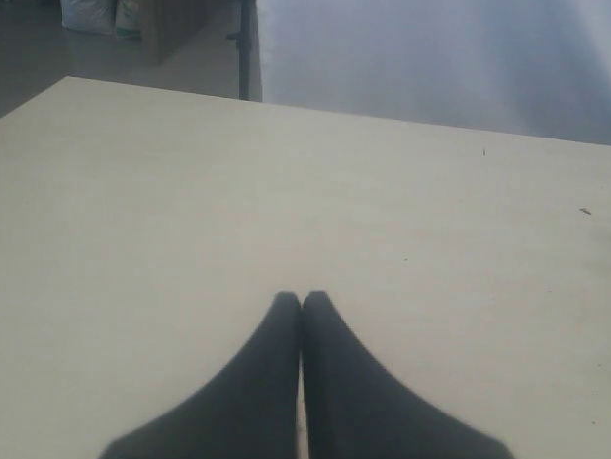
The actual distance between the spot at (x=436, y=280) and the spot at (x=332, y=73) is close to 0.641 meters.
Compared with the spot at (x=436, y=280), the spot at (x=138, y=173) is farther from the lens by 0.087 meters.
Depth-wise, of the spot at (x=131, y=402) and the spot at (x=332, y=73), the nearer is the spot at (x=131, y=402).
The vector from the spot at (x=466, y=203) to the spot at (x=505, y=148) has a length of 0.175 meters.
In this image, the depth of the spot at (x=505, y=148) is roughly 0.644 meters.
